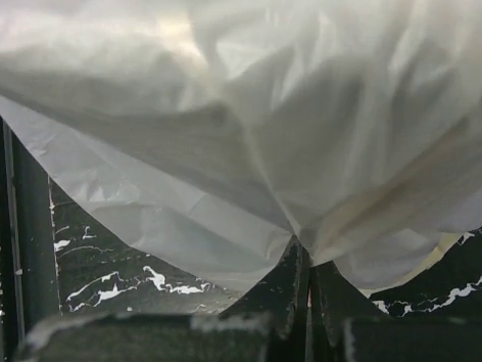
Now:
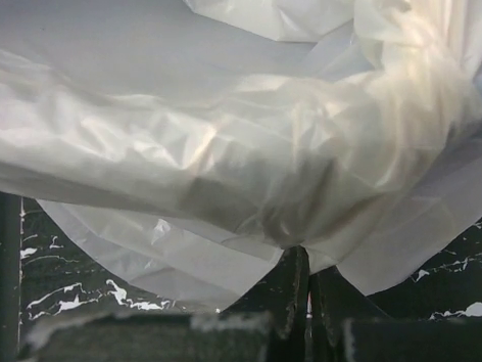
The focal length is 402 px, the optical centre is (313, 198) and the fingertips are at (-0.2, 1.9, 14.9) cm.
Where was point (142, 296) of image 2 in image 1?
[181, 279]
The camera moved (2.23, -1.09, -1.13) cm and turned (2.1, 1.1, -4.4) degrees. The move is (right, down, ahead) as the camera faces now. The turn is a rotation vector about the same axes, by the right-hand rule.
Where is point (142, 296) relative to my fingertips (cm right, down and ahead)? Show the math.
Same point in image 1: (181, 279)
Lens distortion: small
With the camera's turn undone = (181, 279) rotated by (-2.1, -1.1, 4.4) degrees = (165, 284)
Disparity in x = 165 − 142 = 23 px
Pixels from centre = 165 − 313 = -148 px
Depth = (focal length × move right − pixels from centre × move ahead) / disparity = (402 × 2.23 − (-148) × (-1.13)) / 23 = (896.46 − 167.24) / 23 = 729.22 / 23 = 31.7 cm
Right of the camera = (x − centre x) × depth / focal length = (142 − 313) × 31.7 / 402 = -13.5 cm
Down from the camera = (y − centre y) × depth / focal length = (296 − 198) × 31.7 / 402 = 7.7 cm
From the fingertips = (right, down, depth) − fingertips = (-13.5, 7.7, 31.7) − (-0.2, 1.9, 14.9) = (-13.3, 5.8, 16.8) cm
Is that point where the fingertips would close? no
